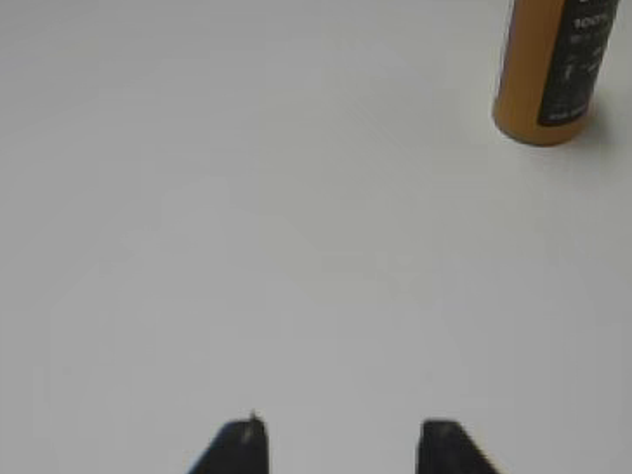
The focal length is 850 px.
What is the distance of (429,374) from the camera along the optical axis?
0.347 meters

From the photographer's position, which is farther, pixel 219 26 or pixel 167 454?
pixel 219 26

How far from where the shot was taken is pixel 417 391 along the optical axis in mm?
343

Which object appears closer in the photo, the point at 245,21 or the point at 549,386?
the point at 549,386

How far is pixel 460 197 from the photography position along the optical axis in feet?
1.351

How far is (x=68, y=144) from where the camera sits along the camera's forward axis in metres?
0.454

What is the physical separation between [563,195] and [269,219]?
0.141 meters

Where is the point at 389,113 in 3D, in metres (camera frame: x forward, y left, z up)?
(0.455, -0.039, 0.066)

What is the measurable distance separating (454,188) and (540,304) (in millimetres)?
78

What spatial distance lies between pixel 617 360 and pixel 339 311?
11.7 centimetres

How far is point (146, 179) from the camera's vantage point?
0.433 metres

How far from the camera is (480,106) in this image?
17.86 inches

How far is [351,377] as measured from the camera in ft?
1.145

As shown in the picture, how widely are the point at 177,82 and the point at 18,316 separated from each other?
0.170 meters

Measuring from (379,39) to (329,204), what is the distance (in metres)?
0.133

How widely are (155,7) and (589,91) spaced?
0.271 m

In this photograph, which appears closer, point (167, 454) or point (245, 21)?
point (167, 454)

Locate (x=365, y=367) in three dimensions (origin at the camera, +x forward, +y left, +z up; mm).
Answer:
(352, -21, -54)

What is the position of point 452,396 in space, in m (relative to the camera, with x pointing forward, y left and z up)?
(0.340, -0.055, -0.064)

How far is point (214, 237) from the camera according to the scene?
0.405 meters

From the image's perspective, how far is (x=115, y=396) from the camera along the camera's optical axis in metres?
0.349
